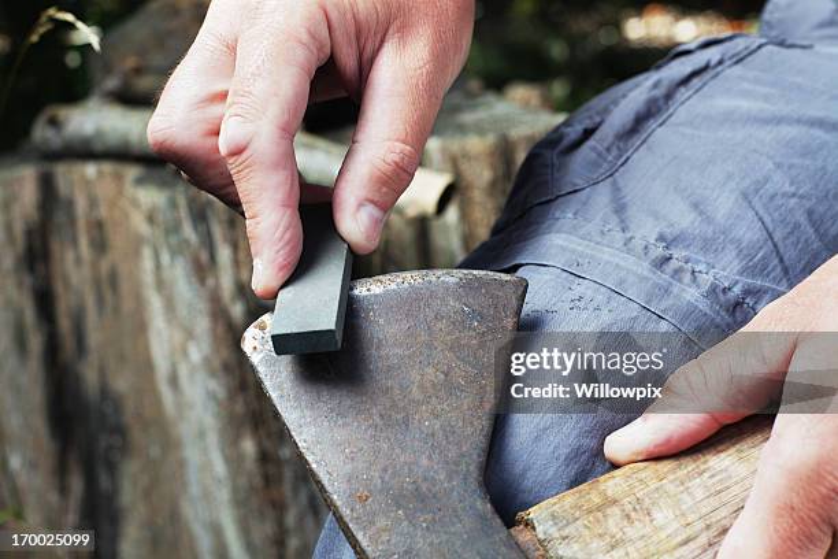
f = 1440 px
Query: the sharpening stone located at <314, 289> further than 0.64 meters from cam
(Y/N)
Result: N
